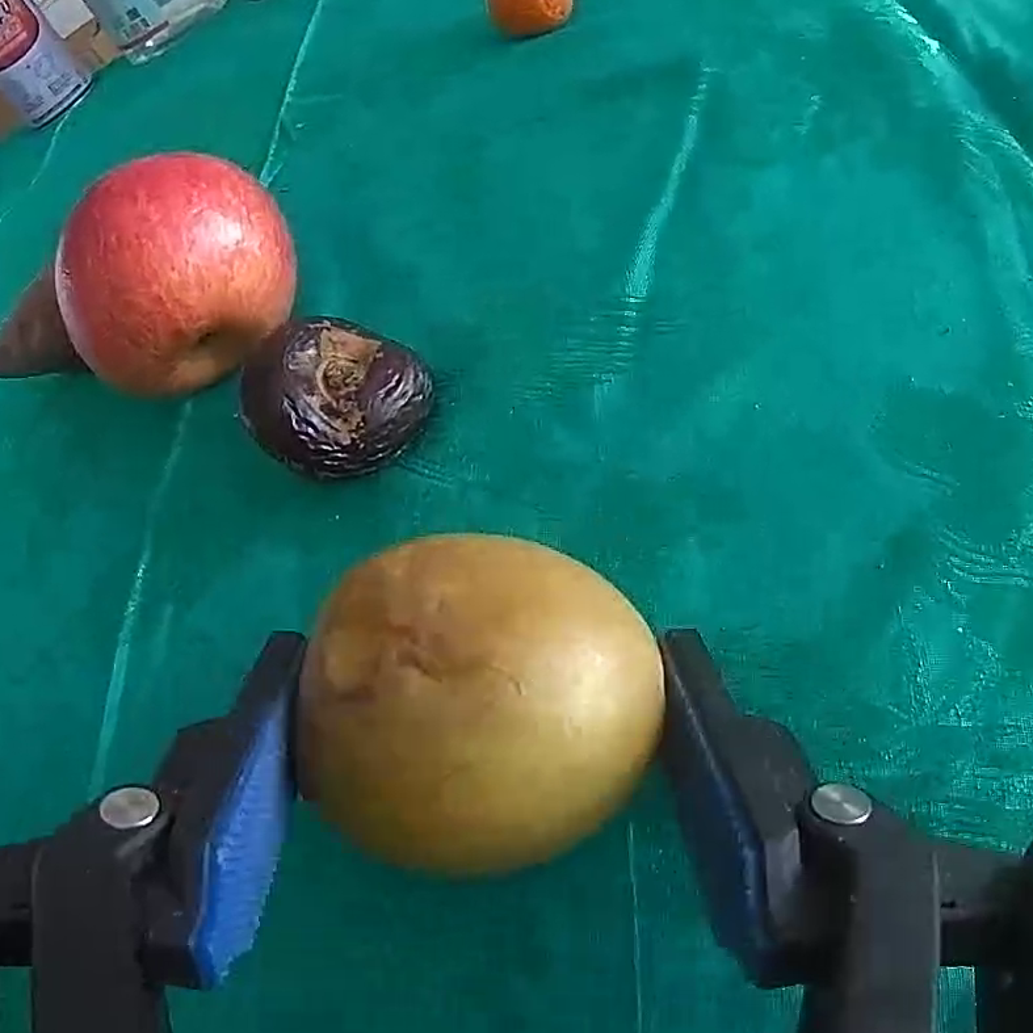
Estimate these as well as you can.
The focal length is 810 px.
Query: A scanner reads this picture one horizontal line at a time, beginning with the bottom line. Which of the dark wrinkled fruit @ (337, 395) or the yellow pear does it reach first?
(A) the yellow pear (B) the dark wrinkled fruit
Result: A
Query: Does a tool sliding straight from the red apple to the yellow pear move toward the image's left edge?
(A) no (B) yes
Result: A
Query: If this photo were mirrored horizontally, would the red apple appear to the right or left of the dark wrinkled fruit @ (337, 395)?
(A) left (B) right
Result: B
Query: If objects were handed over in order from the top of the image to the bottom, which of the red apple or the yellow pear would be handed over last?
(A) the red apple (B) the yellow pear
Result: B
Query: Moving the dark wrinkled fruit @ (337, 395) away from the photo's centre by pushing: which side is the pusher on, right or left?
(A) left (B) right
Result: B
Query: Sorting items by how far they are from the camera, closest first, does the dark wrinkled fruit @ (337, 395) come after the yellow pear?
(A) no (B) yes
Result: B
